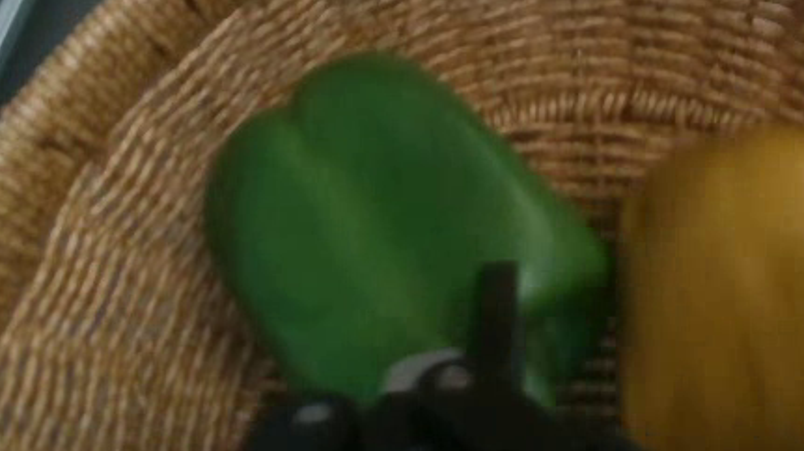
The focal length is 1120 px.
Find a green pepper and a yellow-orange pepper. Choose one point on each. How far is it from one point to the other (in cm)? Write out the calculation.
Green pepper: pixel (379, 202), depth ≈ 23.1 cm
Yellow-orange pepper: pixel (769, 278), depth ≈ 20.6 cm
Offset across the image ≈ 7.5 cm
Depth offset = 23.1 − 20.6 = 2.5 cm
Distance = √(offset across the image² + depth offset²) = √(7.5² + 2.5²) = 7.9 cm
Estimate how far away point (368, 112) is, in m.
0.238
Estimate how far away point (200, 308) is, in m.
0.263
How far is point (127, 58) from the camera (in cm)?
24.7
